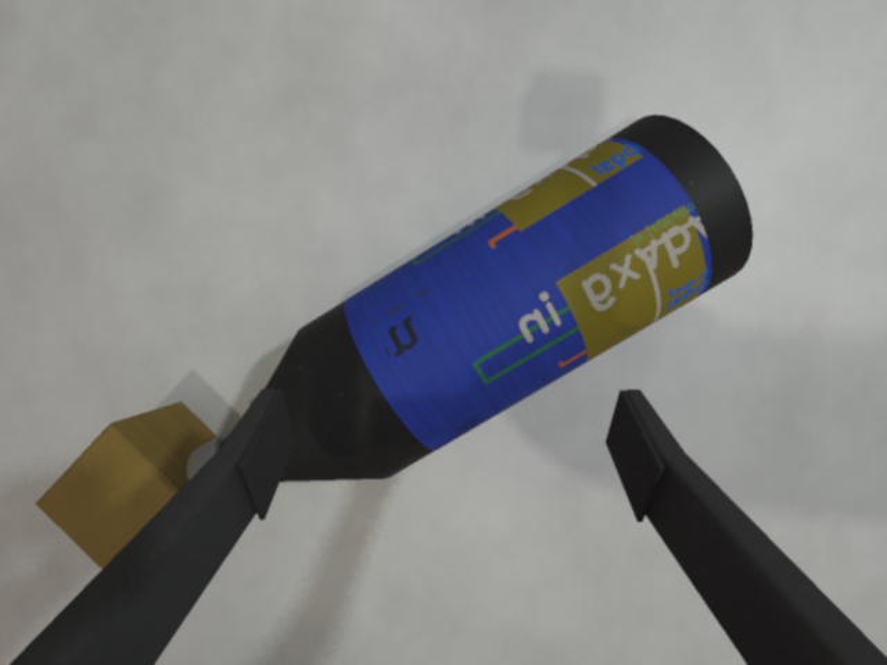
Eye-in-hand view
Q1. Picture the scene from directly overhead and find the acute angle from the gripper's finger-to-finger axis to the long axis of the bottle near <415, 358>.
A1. Approx. 31°.

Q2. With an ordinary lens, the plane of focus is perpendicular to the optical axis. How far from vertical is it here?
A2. Approx. 87°.

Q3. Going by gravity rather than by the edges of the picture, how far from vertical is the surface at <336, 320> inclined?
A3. Approx. 36°.

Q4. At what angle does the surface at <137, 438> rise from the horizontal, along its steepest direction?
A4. Approx. 89°.

